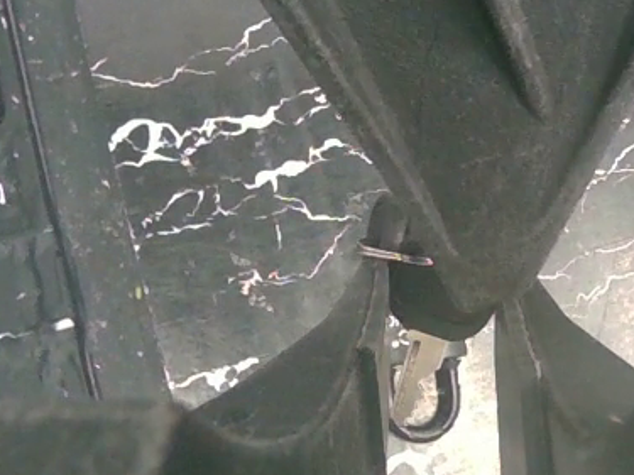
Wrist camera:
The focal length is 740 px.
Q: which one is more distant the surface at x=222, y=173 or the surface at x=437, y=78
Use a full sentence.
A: Of the surface at x=222, y=173 and the surface at x=437, y=78, the more remote from the camera is the surface at x=222, y=173.
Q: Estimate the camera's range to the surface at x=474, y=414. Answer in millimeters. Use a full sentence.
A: The camera is separated from the surface at x=474, y=414 by 394 millimetres.
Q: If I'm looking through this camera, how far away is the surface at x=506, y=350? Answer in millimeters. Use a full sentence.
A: The depth of the surface at x=506, y=350 is 98 millimetres.
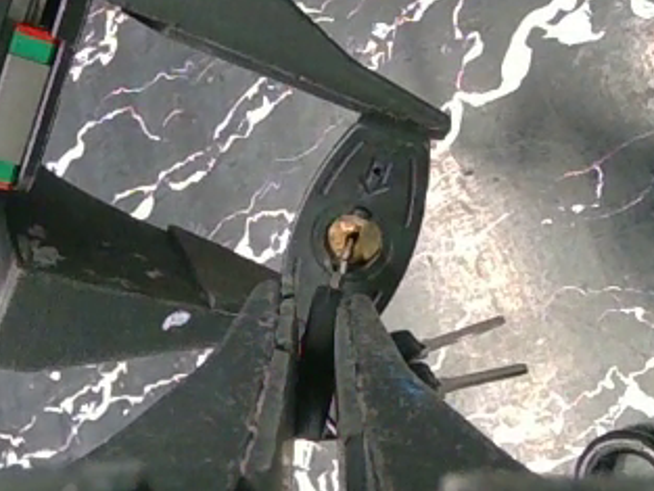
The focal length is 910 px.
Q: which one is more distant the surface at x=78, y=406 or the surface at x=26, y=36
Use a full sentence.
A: Of the surface at x=78, y=406 and the surface at x=26, y=36, the more remote from the camera is the surface at x=78, y=406.
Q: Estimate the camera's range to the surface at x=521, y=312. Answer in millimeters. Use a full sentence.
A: The camera is separated from the surface at x=521, y=312 by 356 millimetres.
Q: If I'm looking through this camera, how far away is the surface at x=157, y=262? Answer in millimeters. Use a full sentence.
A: The depth of the surface at x=157, y=262 is 198 millimetres.
